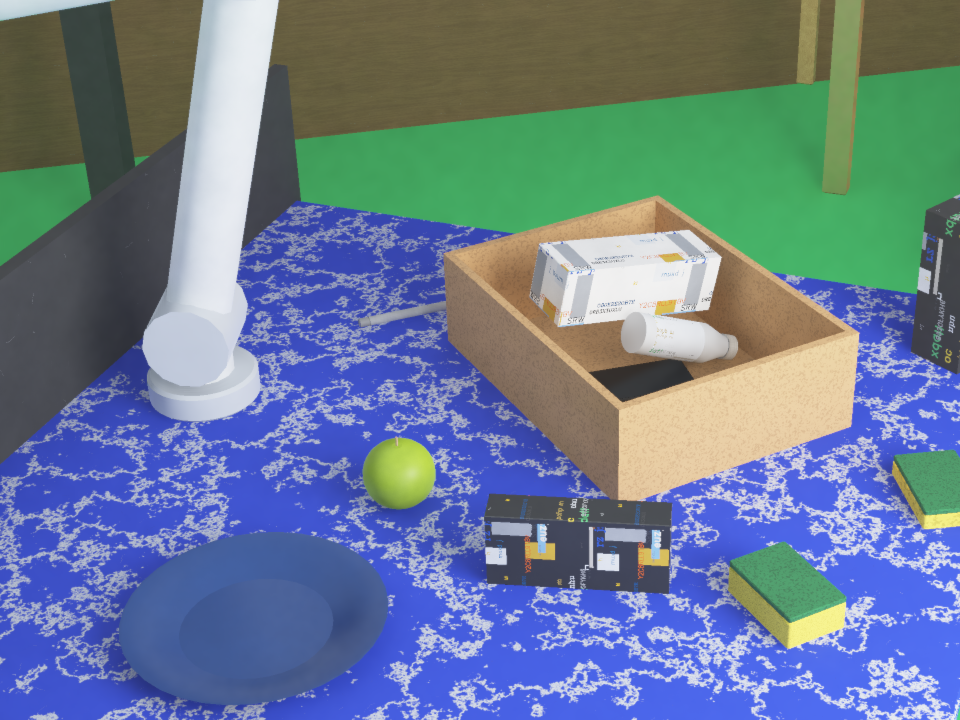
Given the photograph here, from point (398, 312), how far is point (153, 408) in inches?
13.21

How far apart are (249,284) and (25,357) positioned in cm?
40.0

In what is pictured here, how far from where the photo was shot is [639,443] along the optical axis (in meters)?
1.740

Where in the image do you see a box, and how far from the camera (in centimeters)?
(623, 277), 191.0 centimeters

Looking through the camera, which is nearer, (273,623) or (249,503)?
(273,623)

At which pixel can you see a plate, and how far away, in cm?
(253, 618), 162.9 cm

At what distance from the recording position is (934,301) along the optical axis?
1.951 m

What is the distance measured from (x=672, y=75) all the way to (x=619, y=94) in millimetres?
146

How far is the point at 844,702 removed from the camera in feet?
4.936

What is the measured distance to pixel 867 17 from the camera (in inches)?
173.80

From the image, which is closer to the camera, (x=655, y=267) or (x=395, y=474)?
(x=395, y=474)

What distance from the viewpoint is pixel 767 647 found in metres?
1.571

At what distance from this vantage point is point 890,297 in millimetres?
2126

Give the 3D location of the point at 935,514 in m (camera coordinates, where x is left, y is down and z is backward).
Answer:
(-0.457, 0.155, -1.704)

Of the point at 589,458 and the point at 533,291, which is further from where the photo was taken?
the point at 533,291

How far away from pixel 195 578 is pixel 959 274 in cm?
90.6

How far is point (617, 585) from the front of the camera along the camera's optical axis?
164.5 centimetres

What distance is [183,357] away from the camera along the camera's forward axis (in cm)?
190.5

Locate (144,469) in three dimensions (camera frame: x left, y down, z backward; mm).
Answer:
(368, 120, -1862)
